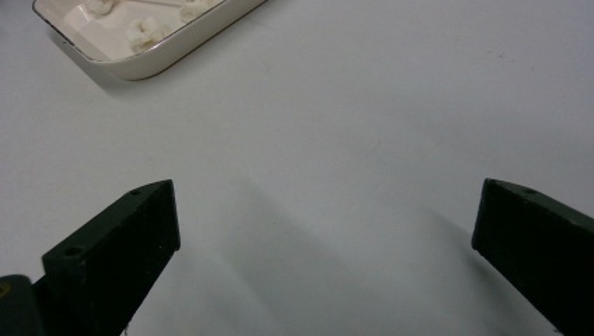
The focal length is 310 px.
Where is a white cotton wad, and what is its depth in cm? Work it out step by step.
Location: (144, 32)
Edge pixels: (129, 40), (159, 25)
Size in pixels = √((159 − 129)² + (40 − 25)²) = 34 px
Real size ≈ 2.1 cm
Distance from the camera = focal length × real size / size in pixels = 310 × 2.1 / 34 = 19.1 cm
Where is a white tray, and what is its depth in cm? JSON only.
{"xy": [93, 32], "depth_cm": 21.6}
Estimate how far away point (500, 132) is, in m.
0.126
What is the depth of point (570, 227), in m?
0.061
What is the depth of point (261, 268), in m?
0.107
